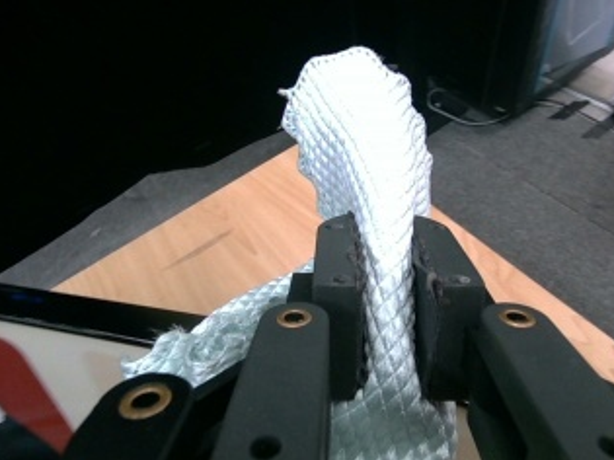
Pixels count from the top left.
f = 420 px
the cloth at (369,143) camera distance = 4.0 in
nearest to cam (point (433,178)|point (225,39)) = point (225,39)
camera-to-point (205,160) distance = 54.9 in
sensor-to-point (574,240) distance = 44.6 in
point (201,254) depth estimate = 20.2 in
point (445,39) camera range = 50.4 in
